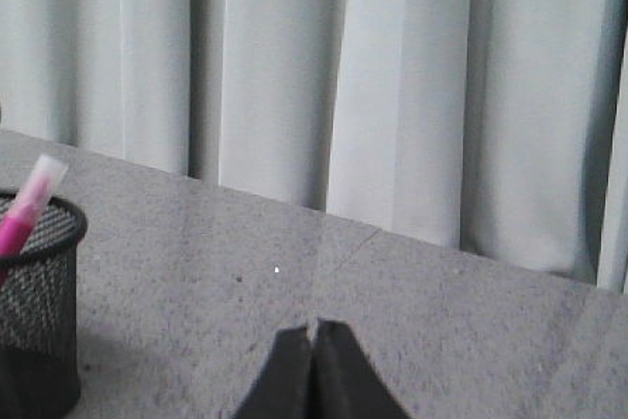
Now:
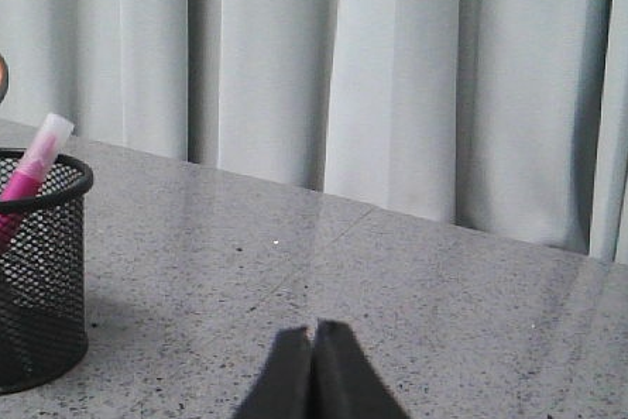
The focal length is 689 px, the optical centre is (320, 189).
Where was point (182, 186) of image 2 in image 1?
[182, 206]
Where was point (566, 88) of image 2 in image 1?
[577, 111]
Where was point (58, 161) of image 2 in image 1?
[51, 203]
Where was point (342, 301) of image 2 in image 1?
hidden
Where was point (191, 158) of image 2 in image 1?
[191, 172]
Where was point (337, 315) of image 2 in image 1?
hidden
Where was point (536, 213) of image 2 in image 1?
[544, 237]
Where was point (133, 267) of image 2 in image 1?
[129, 298]
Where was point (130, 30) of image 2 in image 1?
[131, 41]
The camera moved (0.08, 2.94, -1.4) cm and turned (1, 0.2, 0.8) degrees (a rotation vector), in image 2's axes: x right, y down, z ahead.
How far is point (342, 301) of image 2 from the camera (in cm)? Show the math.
Same point in image 1: hidden, so can't triangulate
Estimated depth ≈ 45.3 cm
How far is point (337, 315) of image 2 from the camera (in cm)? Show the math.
Same point in image 1: hidden, so can't triangulate
Estimated depth ≈ 43.6 cm
